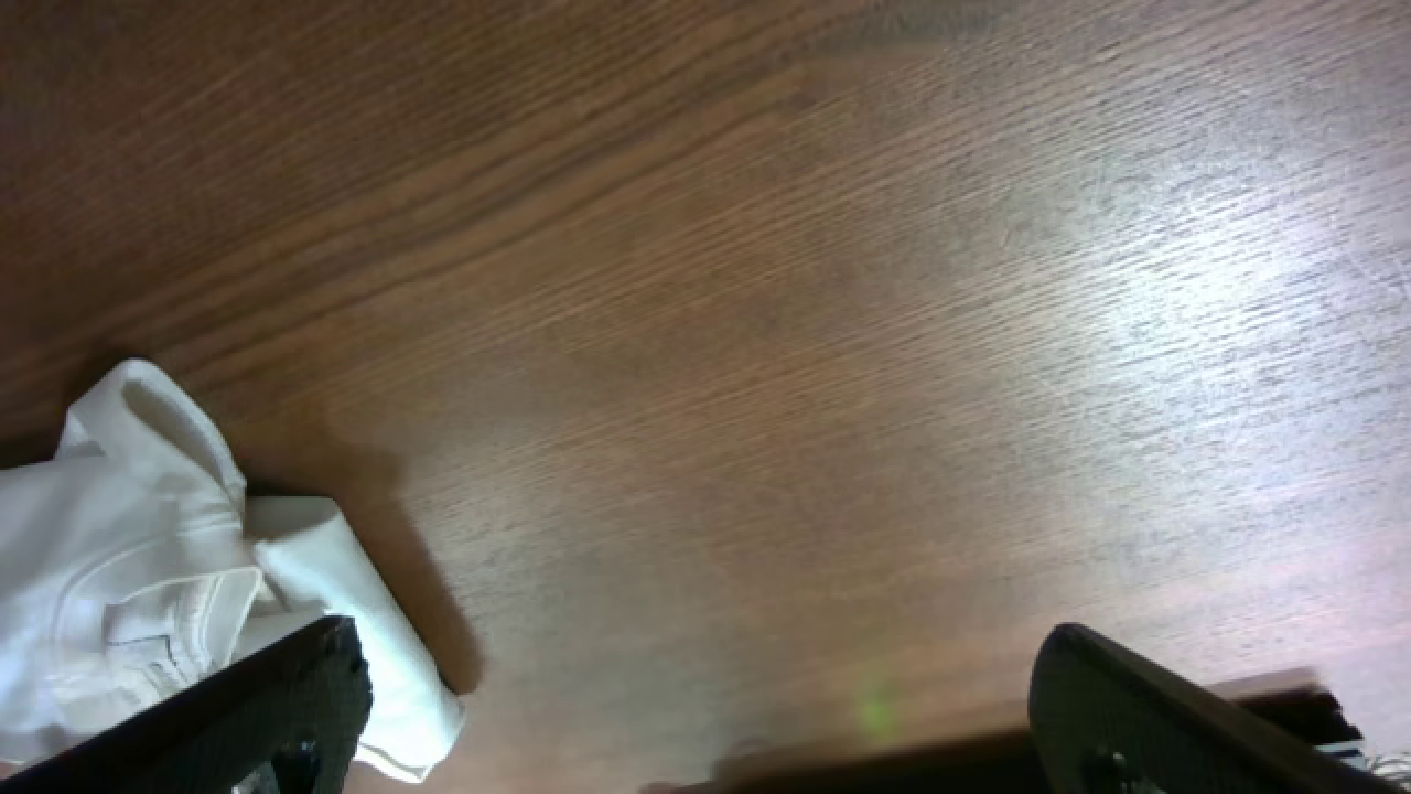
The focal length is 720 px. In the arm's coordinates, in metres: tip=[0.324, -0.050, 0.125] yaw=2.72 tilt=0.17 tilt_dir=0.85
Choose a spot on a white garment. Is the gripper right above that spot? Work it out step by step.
White garment: pixel (139, 603)
Going straight down, the gripper lands at: (725, 257)
Error right in the picture ≈ -0.204 m
Error up in the picture ≈ -0.121 m
Picture right, in the arm's axes = (cos(yaw), sin(yaw)) = (cos(2.72), sin(2.72)) = (-0.912, 0.409)
Picture up, in the arm's axes = (-sin(yaw), cos(yaw)) = (-0.409, -0.912)
Move = error right × picture right + error up × picture up = -0.204 × (-0.912, 0.409) + (-0.121) × (-0.409, -0.912) = (0.236, 0.027) m
Goal = tip + move = (0.324, -0.050) + (0.236, 0.027) = (0.560, -0.023) m
Length of the move = √(0.236² + 0.027²) = 0.238 m
Lined up (within 0.02 m)? 0.238 ≥ 0.02, so no
